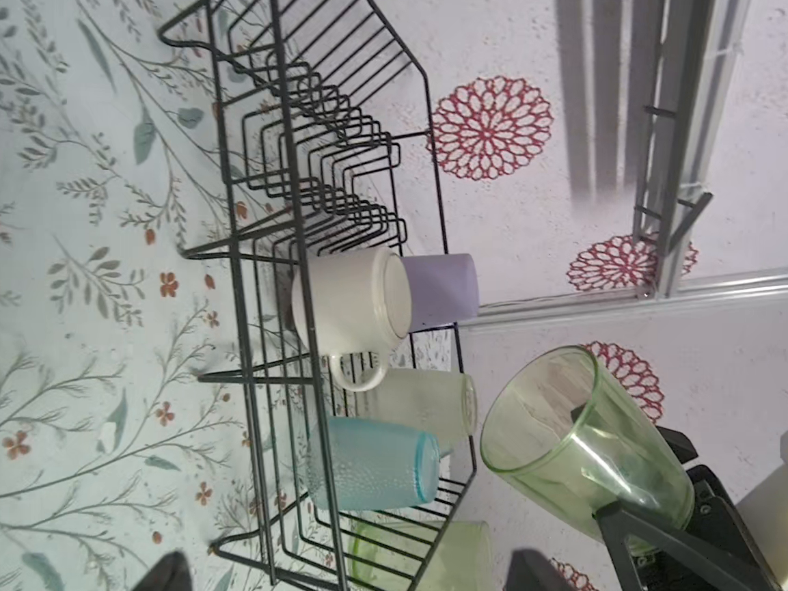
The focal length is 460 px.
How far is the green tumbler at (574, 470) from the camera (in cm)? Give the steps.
True size ≈ 7.1 cm
Edge pixels: (536, 503), (642, 412)
Size in pixels = √((642 − 536)² + (503 − 412)²) = 140 px
Depth = focal length × true size / size in pixels = 460 × 7.1 / 140 = 23.3 cm
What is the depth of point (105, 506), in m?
0.252
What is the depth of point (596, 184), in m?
0.695
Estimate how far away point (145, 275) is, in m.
0.293
